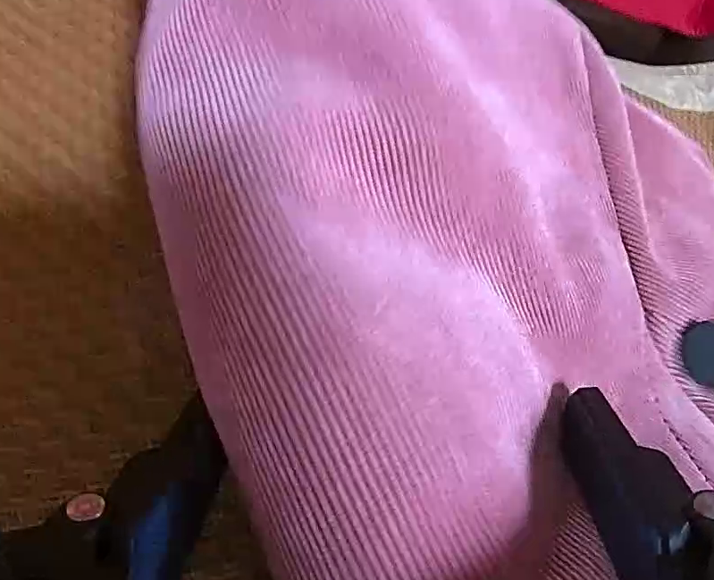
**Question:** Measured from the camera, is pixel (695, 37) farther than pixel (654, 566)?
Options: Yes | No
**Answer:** Yes

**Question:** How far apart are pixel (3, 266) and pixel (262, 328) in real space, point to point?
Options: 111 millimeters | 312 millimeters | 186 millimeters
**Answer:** 111 millimeters

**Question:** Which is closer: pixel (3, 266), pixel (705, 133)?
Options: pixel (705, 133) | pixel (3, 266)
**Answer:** pixel (3, 266)

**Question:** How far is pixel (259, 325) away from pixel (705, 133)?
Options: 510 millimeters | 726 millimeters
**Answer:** 510 millimeters

